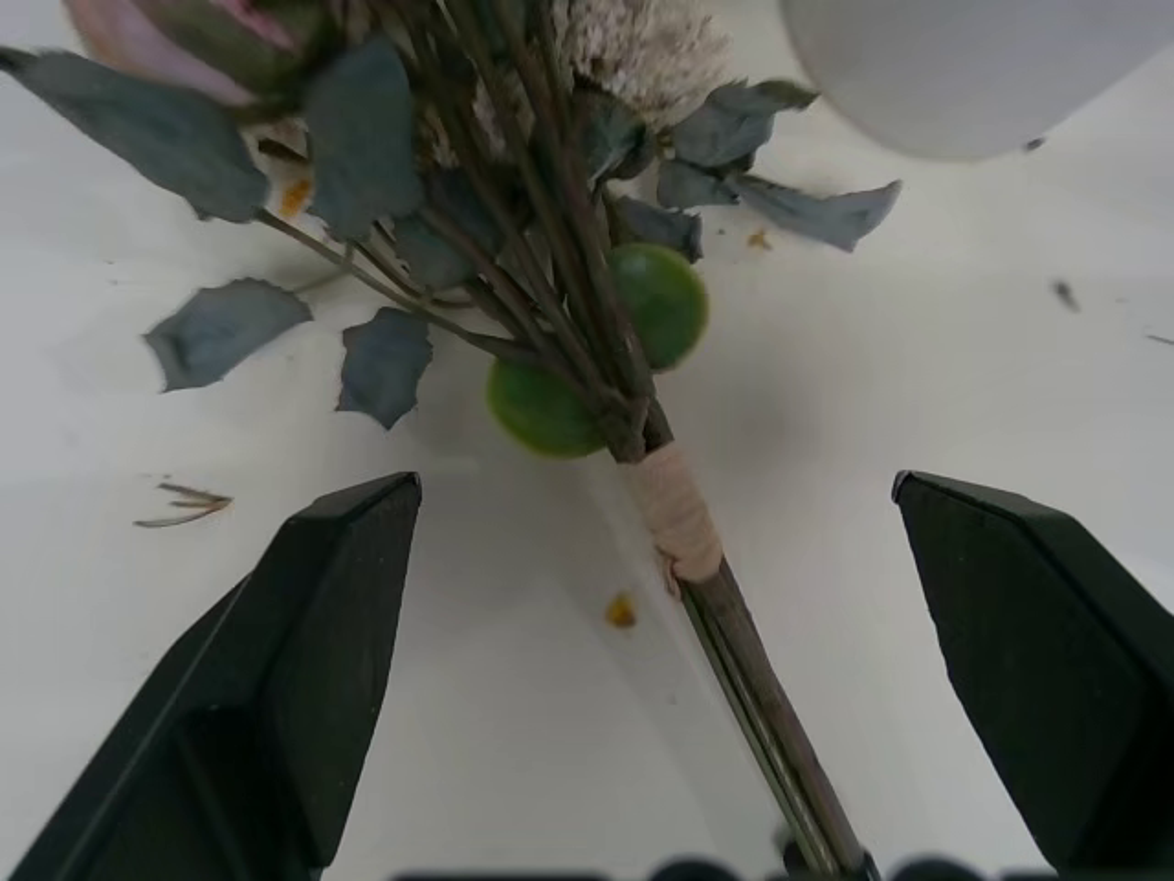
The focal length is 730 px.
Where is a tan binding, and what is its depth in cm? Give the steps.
Location: (677, 514)
Opposite edges: (649, 454), (703, 580)
Size in pixels = √((703 − 649)² + (580 − 454)²) = 137 px
Actual size ≈ 2.5 cm
Depth = focal length × actual size ÷ size in pixels = 730 × 2.5 ÷ 137 = 13.3 cm
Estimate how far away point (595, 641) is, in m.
0.15
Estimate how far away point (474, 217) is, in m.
0.13
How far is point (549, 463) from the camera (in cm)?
15.2
